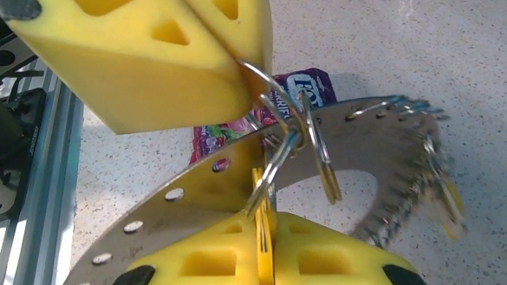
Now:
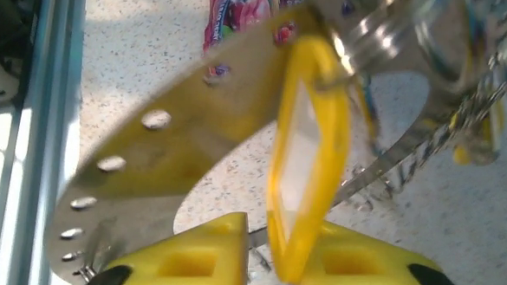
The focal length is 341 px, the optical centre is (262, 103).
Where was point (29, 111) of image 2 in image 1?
[24, 222]
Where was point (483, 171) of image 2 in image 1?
[480, 244]
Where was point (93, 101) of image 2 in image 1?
[87, 207]
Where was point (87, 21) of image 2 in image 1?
[85, 127]
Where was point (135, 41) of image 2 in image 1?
[129, 142]
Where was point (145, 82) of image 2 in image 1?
[138, 182]
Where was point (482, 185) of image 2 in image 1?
[482, 259]
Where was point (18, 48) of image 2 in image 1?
[18, 159]
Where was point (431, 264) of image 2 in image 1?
on the gripper
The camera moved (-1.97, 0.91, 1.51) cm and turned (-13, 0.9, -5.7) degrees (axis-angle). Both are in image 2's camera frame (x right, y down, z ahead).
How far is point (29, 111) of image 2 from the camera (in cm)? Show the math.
Same point in image 1: (24, 222)
Lens distortion: small
Corrected for the turn = (24, 222) rotated by (13, -0.9, 5.7) degrees = (20, 118)
Shift in x = 20 - 29 = -9 px, too small to triangulate
Depth ≈ 32.3 cm
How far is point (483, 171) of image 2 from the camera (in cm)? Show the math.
Same point in image 1: (480, 244)
Lens distortion: small
Corrected for the turn = (480, 244) rotated by (13, -0.9, 5.7) degrees = (448, 178)
Shift in x = 448 - 483 = -35 px
Pixels from centre = 448 - 262 = 186 px
Depth = (focal length · move right - pixels from centre · move ahead) / shift = (341 · (-1.97) - 186 · 1.51) / (-35) = (-671.77 - 280.86) / (-35) = -952.63 / (-35) = 27.2 cm
